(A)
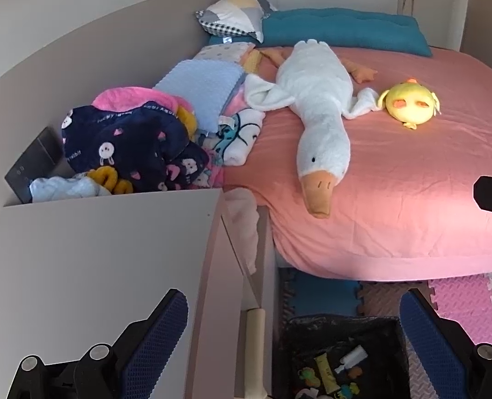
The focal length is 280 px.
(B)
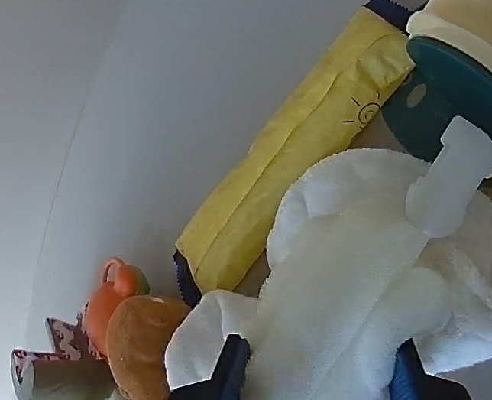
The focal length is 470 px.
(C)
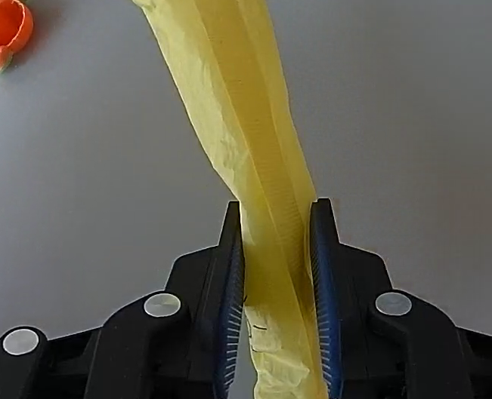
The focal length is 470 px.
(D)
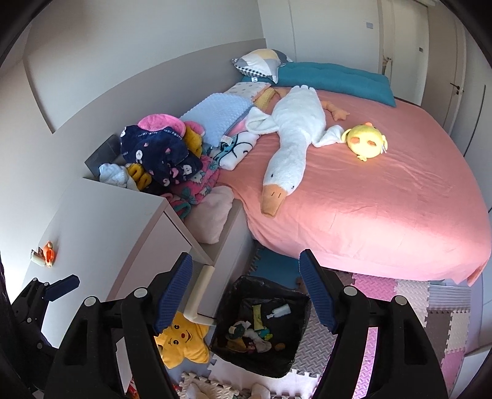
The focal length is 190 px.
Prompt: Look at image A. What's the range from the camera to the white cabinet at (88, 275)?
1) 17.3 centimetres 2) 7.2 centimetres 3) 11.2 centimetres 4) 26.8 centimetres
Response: 4

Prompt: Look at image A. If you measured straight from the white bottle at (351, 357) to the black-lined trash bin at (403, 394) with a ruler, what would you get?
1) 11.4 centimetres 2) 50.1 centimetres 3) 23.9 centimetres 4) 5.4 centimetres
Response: 3

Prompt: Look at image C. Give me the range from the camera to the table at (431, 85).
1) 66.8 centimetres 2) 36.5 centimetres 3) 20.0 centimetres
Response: 3

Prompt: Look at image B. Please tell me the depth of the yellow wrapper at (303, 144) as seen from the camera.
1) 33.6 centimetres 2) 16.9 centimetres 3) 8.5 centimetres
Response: 2

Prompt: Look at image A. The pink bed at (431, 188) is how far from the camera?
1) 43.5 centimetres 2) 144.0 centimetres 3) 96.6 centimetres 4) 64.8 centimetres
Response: 4

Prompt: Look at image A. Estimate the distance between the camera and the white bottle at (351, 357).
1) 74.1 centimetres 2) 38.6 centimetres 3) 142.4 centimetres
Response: 1

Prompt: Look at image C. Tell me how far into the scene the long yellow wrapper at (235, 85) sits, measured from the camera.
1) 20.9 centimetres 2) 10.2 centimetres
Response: 2

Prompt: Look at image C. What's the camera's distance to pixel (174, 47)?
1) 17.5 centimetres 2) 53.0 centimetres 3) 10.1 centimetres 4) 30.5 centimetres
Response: 3

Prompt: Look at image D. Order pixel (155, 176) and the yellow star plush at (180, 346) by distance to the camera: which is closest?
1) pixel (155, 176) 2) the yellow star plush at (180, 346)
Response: 1

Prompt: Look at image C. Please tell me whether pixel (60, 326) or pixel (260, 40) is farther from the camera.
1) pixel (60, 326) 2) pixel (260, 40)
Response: 1

